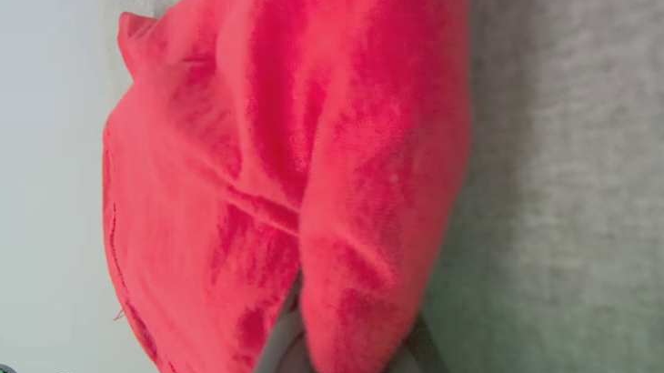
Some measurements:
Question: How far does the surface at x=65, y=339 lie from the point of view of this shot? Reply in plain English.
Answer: 31.8 in or so.

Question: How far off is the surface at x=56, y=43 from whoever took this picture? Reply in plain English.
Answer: It's 34.9 in away.

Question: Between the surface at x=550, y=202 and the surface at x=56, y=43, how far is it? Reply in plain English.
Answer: 40.8 in or so.

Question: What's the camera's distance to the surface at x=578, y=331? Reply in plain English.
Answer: Approximately 2.7 in.

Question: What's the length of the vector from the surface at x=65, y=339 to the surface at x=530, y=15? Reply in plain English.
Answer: It's about 37.7 in.

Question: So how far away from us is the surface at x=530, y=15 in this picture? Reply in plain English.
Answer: It's about 2.6 in away.

